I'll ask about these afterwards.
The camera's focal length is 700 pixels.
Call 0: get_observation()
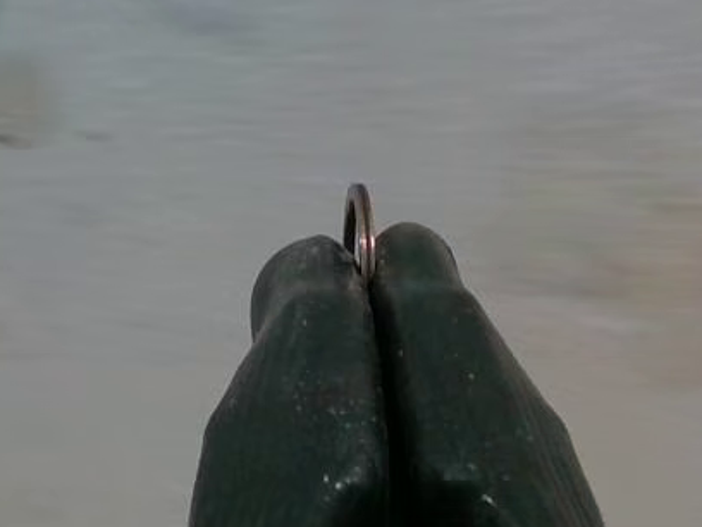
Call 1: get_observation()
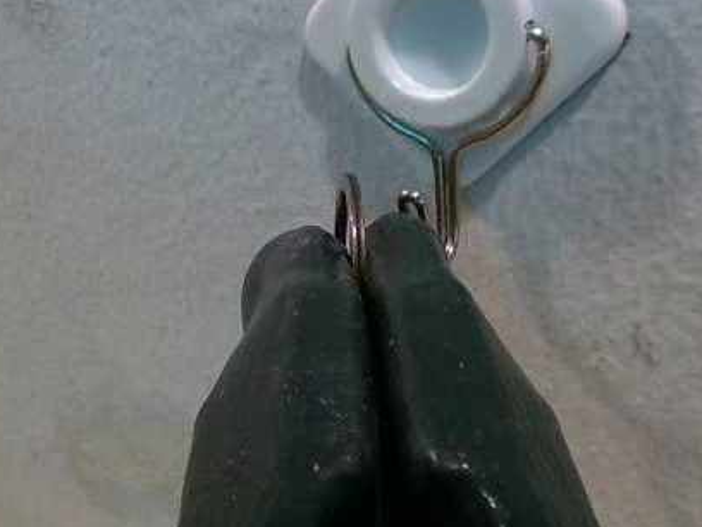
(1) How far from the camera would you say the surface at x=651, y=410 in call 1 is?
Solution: Around 12.9 centimeters.
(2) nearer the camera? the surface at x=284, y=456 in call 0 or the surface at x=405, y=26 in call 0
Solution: The surface at x=284, y=456 in call 0.
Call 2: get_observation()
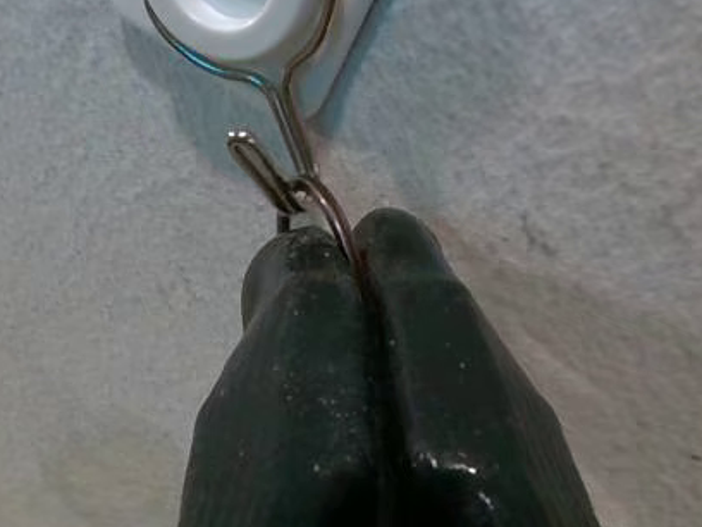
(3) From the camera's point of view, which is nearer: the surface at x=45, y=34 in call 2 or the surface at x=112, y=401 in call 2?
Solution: The surface at x=45, y=34 in call 2.
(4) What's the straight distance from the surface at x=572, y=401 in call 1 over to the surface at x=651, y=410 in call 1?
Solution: Around 1.4 centimeters.
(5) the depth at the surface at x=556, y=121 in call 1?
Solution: Around 11.6 centimeters.
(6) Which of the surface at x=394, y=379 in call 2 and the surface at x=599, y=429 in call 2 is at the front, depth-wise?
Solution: The surface at x=394, y=379 in call 2.
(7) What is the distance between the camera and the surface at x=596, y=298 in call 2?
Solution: Around 11.5 centimeters.
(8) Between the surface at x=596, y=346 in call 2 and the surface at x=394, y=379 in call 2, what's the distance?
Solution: Around 6.3 centimeters.
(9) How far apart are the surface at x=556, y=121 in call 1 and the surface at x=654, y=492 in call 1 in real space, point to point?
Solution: Around 7.2 centimeters.
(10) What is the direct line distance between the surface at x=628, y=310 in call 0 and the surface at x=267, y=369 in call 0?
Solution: Around 14.1 centimeters.
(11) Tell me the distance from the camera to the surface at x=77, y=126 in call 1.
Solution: Around 17.5 centimeters.
